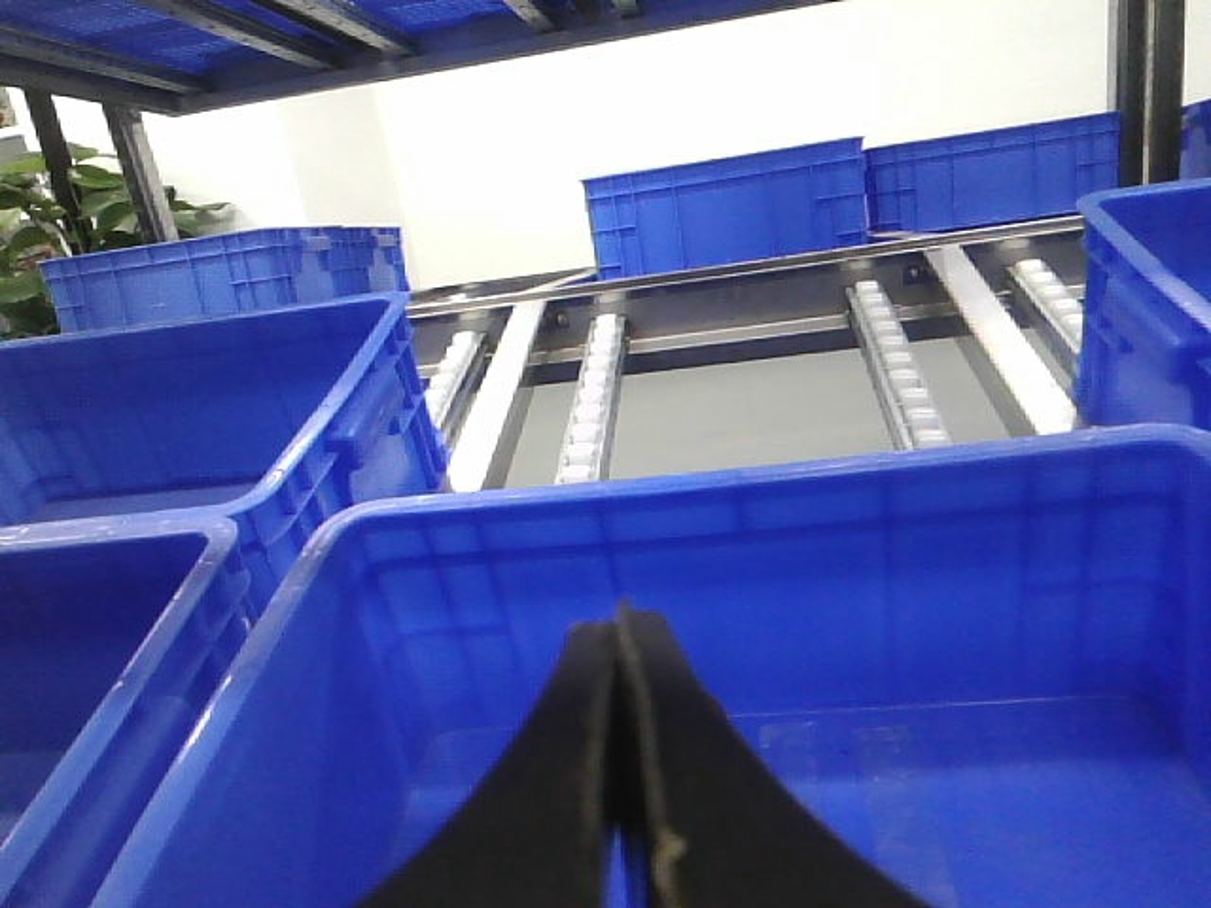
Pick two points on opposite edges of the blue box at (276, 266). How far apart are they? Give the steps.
Physical span ≈ 66.9 cm
Opposite edges: (54, 298), (399, 250)
Span in pixels = √((399 - 54)² + (298 - 250)²) = 348 px
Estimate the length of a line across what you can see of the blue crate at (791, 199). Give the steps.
Physical span ≈ 42.2 cm
Opposite edges: (593, 231), (862, 189)
Span in pixels = √((862 - 593)² + (231 - 189)²) = 272 px
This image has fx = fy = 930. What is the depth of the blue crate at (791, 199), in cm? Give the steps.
Distance from the camera = focal length · physical span / span in pixels = 930 · 42.2 / 272 = 144.3 cm
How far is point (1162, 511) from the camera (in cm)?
44.0
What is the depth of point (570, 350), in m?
1.14
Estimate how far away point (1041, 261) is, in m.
1.07
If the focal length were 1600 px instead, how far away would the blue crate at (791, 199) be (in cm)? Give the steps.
Distance from the camera = focal length · physical span / span in pixels = 1600 · 42.2 / 272 = 248.2 cm
